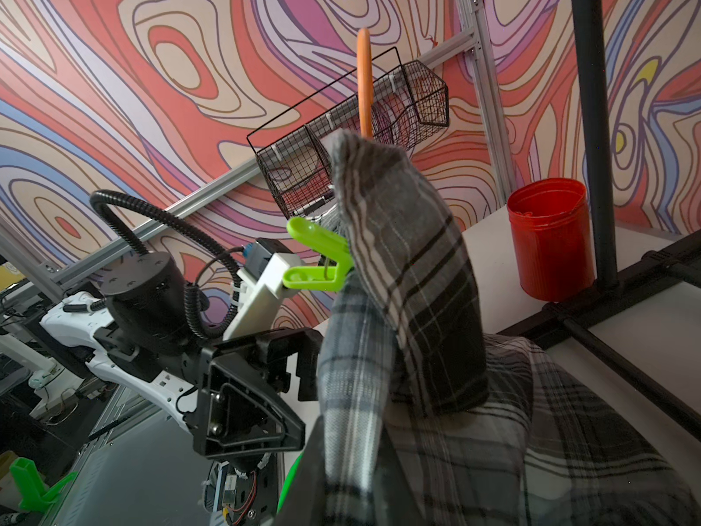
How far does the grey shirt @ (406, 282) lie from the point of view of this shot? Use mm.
87
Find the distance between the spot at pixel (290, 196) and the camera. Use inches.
26.4
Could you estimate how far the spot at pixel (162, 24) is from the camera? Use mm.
524
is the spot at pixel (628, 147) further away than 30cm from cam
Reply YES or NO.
YES.
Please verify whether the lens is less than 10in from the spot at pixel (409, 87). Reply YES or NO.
NO.
